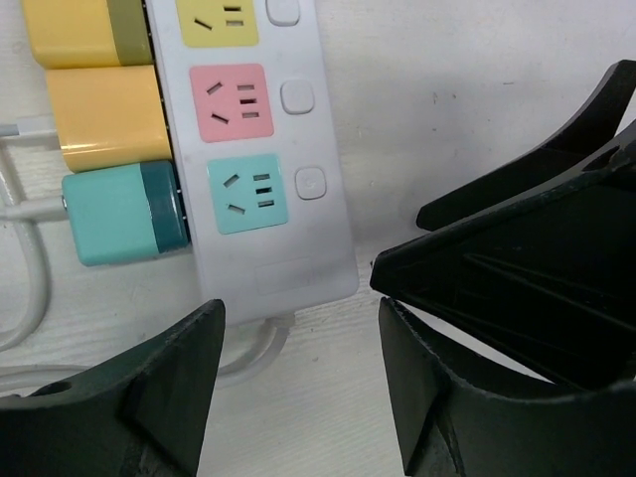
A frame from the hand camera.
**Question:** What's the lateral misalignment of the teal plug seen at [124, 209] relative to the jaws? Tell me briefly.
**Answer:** Maybe 7.6 centimeters to the left.

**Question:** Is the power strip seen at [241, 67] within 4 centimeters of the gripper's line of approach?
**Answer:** nope

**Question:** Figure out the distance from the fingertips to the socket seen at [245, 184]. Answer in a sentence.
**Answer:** Distance is 6.5 centimeters.

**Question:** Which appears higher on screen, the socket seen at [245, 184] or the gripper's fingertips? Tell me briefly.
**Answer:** The socket seen at [245, 184] is higher in the photo.

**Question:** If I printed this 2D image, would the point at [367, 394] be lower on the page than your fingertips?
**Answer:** Yep.

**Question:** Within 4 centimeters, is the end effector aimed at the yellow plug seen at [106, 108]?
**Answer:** nope

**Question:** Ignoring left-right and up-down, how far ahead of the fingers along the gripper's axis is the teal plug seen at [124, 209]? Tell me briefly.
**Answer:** Close to 3.9 centimeters.

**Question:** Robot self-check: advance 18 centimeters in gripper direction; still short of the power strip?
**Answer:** nope

